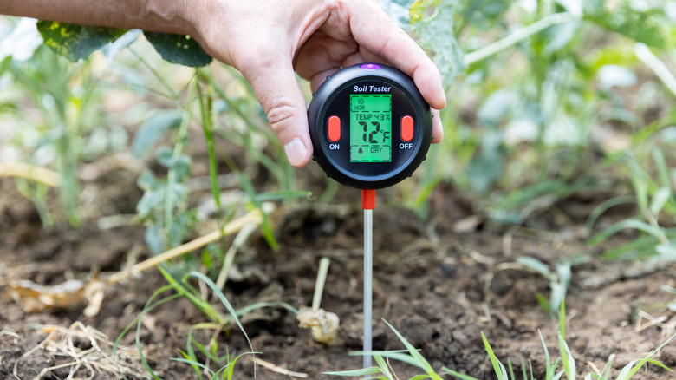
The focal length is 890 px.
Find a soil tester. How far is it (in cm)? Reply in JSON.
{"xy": [370, 141], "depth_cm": 51.0}
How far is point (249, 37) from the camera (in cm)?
50.7
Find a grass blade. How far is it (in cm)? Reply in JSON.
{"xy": [226, 305], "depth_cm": 52.3}
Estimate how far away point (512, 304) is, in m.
0.64
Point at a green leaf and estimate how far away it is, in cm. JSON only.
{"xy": [75, 38], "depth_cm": 57.3}
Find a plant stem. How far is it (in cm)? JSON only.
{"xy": [517, 36], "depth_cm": 71.3}
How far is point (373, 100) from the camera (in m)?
0.51
